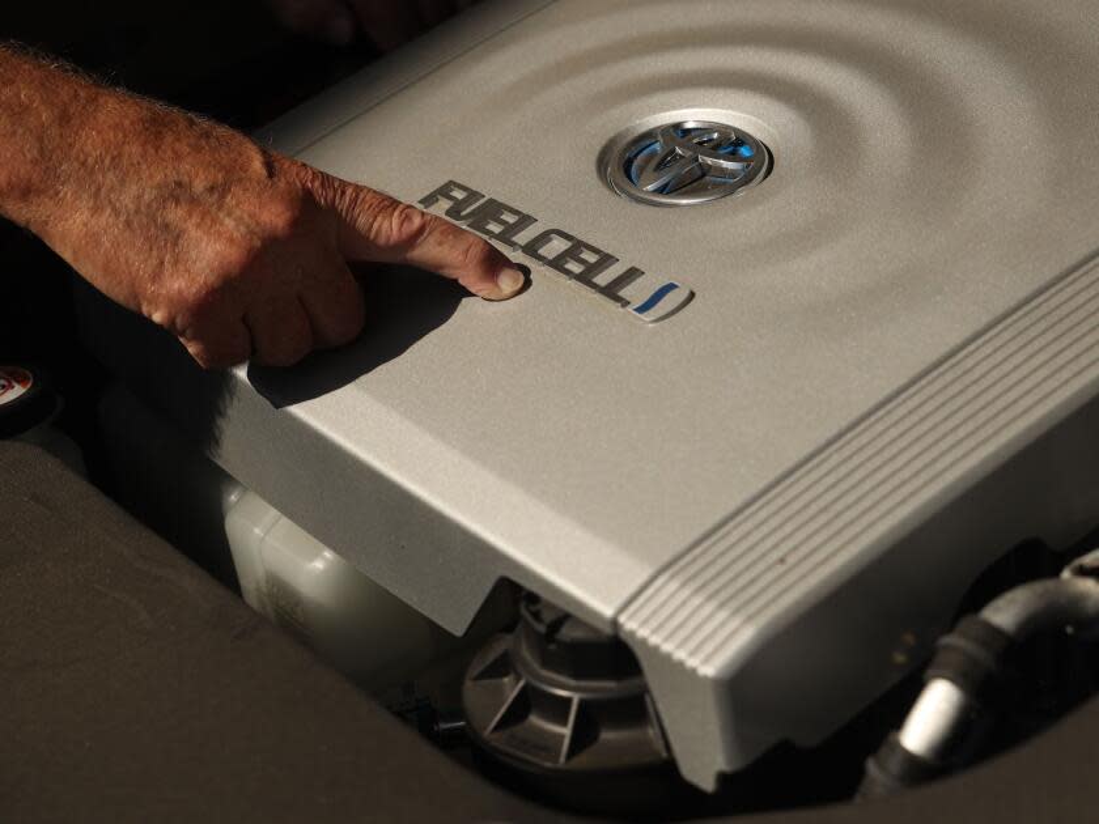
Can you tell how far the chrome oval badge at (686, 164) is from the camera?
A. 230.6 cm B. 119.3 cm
B
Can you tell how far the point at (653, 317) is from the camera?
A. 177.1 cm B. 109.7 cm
B
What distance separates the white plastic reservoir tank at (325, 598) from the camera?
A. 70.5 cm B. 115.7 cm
B
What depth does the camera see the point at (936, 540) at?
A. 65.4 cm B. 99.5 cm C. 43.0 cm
B
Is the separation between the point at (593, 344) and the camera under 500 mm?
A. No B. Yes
A
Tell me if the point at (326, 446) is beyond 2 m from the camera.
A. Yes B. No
B
